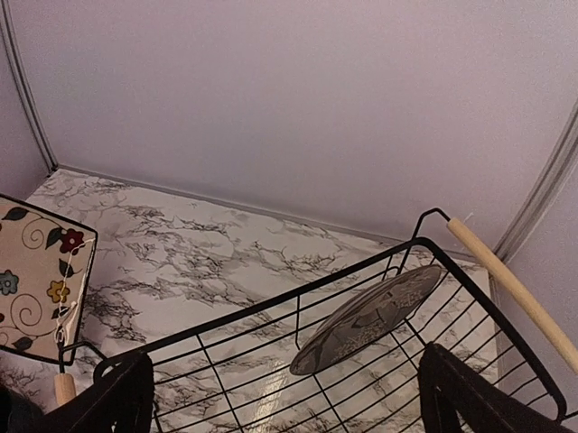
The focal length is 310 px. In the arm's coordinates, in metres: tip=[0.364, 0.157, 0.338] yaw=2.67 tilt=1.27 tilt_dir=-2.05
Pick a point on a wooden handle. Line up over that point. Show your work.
Wooden handle: at (497, 268)
Going straight down, the gripper lands: below the picture
Error right in the picture ≈ 0.246 m
Error up in the picture ≈ 0.133 m
Picture right, in the arm's axes = (cos(yaw), sin(yaw)) = (cos(2.67), sin(2.67)) = (-0.891, 0.454)
Picture up, in the arm's axes = (-sin(yaw), cos(yaw)) = (-0.454, -0.891)
Move = error right × picture right + error up × picture up = 0.246 × (-0.891, 0.454) + 0.133 × (-0.454, -0.891) = (-0.280, -0.007) m
New position = tip + move = (0.364, 0.157) + (-0.280, -0.007) = (0.084, 0.150) m
Distance to move = √((-0.280)² + (-0.007)²) = 0.280 m
Lined up already (within 0.02 m)? 0.280 ≥ 0.02, so no
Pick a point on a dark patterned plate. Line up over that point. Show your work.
Dark patterned plate: at (372, 313)
Going straight down, the gripper lands: below the picture
Error right in the picture ≈ 0.114 m
Error up in the picture ≈ 0.139 m
Picture right, in the arm's axes = (cos(yaw), sin(yaw)) = (cos(2.67), sin(2.67)) = (-0.891, 0.454)
Picture up, in the arm's axes = (-sin(yaw), cos(yaw)) = (-0.454, -0.891)
Move = error right × picture right + error up × picture up = 0.114 × (-0.891, 0.454) + 0.139 × (-0.454, -0.891) = (-0.165, -0.072) m
New position = tip + move = (0.364, 0.157) + (-0.165, -0.072) = (0.199, 0.085) m
Distance to move = √((-0.165)² + (-0.072)²) = 0.180 m
Lined up already (within 0.02 m)? 0.180 ≥ 0.02, so no
